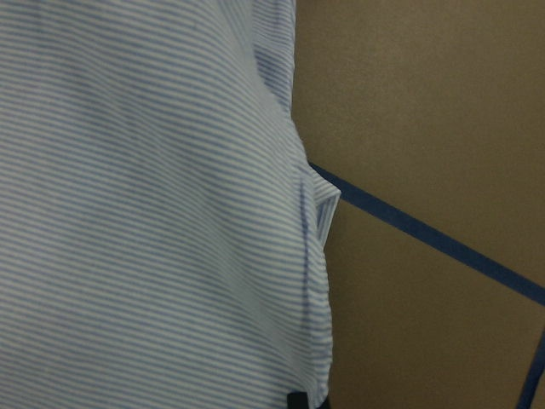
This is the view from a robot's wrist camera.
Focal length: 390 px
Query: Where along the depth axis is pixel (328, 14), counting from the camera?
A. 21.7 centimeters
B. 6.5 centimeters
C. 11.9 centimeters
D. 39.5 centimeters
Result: A
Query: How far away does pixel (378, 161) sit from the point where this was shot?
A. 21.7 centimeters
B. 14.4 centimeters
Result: A
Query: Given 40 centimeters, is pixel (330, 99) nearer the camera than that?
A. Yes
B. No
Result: A
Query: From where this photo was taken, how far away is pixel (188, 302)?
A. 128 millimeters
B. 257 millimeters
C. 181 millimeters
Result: C
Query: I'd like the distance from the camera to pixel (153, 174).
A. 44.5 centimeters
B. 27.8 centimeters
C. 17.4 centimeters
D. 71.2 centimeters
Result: C
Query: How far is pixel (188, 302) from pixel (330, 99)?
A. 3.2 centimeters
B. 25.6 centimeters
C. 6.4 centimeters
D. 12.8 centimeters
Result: D
